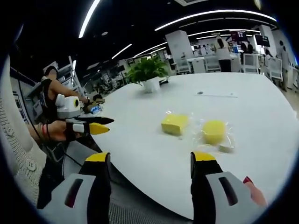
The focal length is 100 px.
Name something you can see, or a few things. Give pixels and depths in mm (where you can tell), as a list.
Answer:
- rounder block [215,131]: 245 mm
- square block [175,123]: 347 mm
- potted plant [149,74]
- thin strip [219,96]: 457 mm

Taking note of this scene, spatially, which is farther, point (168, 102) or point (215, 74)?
point (215, 74)

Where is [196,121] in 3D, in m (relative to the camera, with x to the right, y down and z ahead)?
(0.189, 0.045, 0.371)

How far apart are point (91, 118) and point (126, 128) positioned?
25.2cm

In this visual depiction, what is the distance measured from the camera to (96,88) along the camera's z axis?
16.907 feet

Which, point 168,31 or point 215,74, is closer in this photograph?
point 215,74

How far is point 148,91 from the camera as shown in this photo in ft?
3.031

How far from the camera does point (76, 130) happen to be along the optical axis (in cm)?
19.7

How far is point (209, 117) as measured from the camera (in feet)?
1.163

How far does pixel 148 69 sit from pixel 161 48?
5318 mm

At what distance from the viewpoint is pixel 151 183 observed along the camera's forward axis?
21.5 centimetres

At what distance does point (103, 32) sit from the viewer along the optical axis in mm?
2387

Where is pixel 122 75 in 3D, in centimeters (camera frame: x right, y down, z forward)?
(-165.8, -211.5, 549.9)

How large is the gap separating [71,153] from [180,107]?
1.727 feet

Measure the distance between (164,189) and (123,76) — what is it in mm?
6025

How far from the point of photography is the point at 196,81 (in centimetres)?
77.6

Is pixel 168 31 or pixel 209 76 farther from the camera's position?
pixel 168 31

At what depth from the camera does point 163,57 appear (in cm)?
509.9
